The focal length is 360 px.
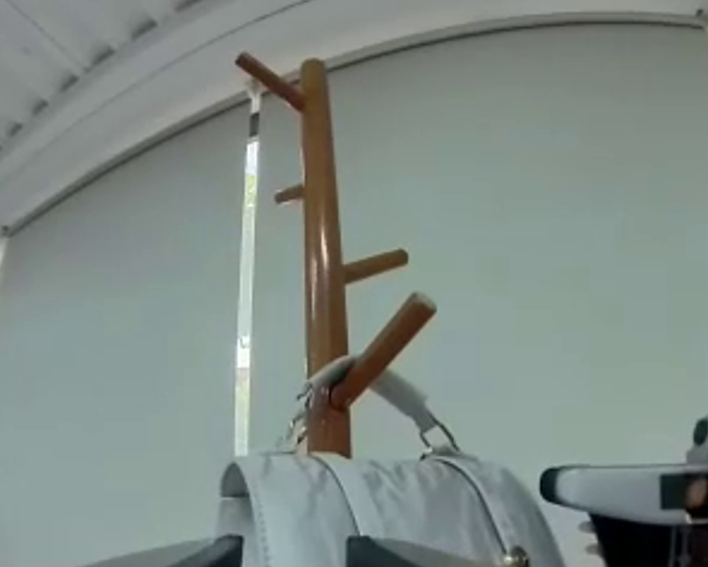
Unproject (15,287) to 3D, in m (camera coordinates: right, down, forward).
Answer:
(-1.636, -0.067, 1.336)

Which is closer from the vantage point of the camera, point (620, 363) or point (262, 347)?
point (620, 363)

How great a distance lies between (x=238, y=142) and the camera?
1226 millimetres

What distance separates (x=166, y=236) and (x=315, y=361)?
3.465 feet

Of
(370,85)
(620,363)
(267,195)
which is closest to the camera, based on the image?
(620,363)

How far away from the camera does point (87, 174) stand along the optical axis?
1.471 m

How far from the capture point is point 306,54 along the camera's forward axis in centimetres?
125.7

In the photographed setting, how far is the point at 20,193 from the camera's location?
1513 mm

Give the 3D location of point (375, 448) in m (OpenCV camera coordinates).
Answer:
(0.051, 0.323, 0.673)

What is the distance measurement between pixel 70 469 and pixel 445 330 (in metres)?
1.140

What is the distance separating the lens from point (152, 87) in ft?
4.309

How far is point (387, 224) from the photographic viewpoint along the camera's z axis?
0.908 metres

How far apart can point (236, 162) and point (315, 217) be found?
99.0 centimetres

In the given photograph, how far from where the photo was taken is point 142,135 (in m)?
1.398

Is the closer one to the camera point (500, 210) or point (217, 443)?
point (217, 443)

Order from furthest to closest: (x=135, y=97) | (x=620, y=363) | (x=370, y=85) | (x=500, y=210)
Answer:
(x=135, y=97) > (x=370, y=85) > (x=500, y=210) > (x=620, y=363)

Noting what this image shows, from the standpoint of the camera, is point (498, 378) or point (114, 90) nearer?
point (498, 378)

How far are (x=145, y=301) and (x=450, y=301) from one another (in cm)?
87.2

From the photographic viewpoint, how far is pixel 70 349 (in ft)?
3.329

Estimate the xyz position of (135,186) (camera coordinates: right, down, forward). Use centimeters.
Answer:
(-86.0, -43.1, 132.0)

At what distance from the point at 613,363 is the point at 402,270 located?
1.570 ft

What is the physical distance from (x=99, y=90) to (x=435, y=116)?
1383 mm

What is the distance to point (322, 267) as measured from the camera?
29.7 centimetres
